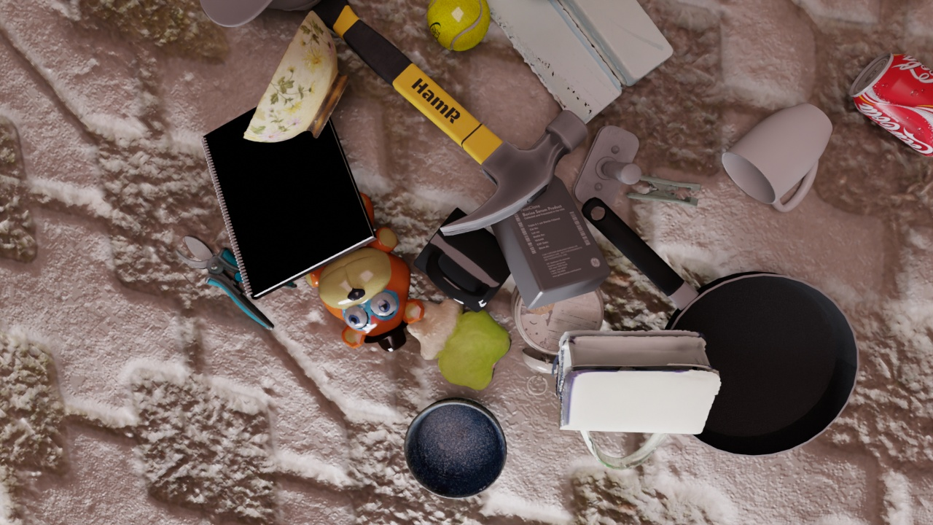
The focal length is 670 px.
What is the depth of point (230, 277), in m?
0.771
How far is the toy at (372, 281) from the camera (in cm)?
73.4
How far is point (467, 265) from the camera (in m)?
0.666
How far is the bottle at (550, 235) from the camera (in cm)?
69.3
